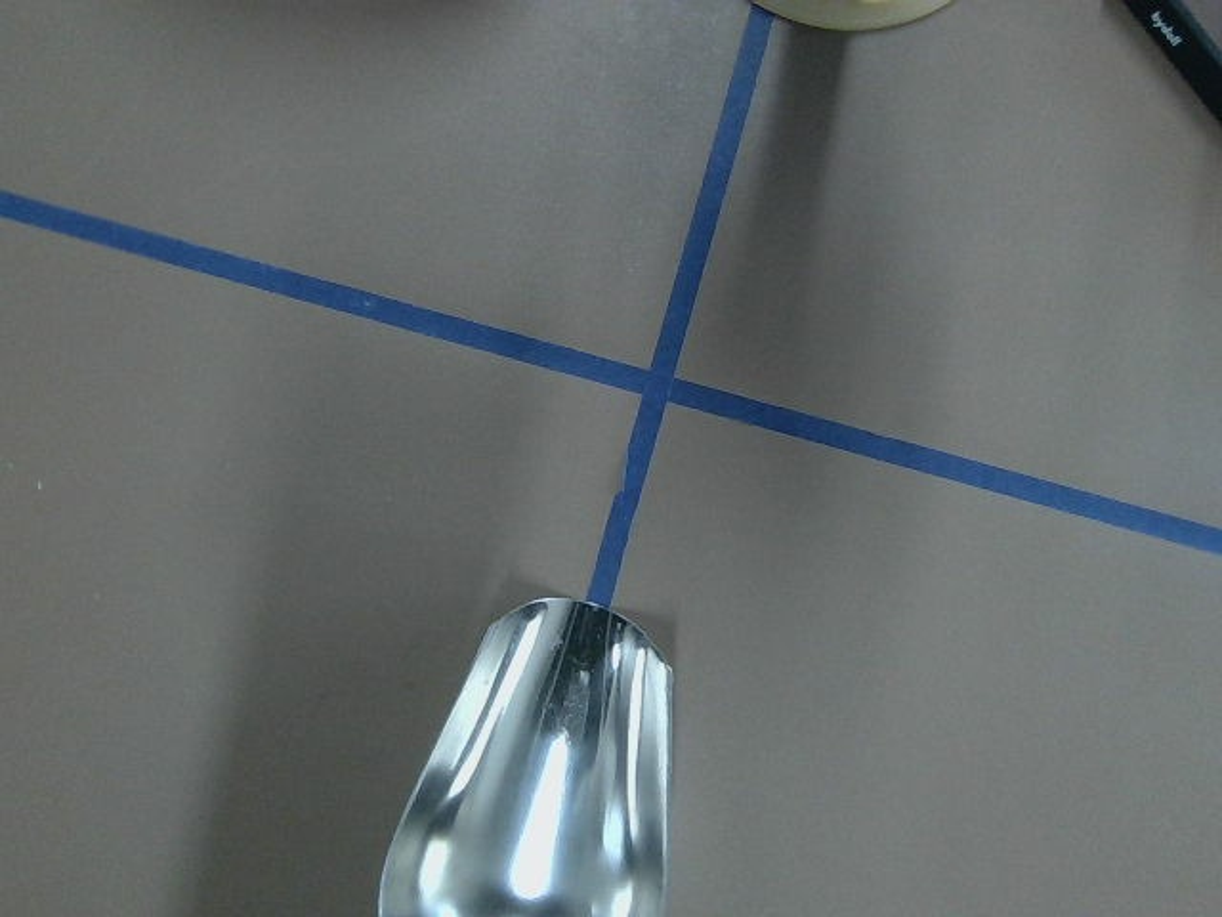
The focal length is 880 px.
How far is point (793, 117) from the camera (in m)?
0.350
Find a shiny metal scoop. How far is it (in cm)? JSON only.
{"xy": [537, 807], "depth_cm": 30.9}
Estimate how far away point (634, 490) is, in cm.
34.4
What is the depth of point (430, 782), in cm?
31.2
